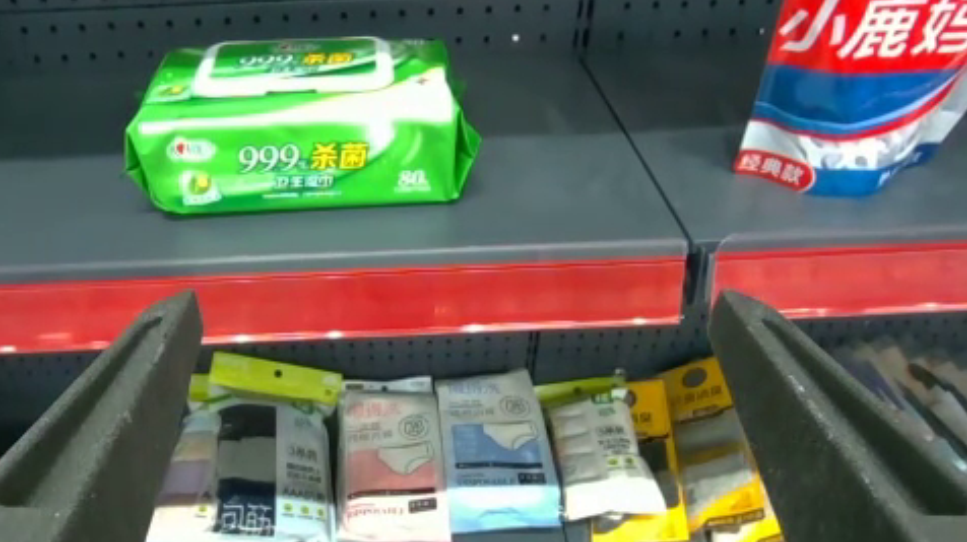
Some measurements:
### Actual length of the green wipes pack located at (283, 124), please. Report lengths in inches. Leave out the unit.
7

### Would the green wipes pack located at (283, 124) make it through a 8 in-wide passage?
yes

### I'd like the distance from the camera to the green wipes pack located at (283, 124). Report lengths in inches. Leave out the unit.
15

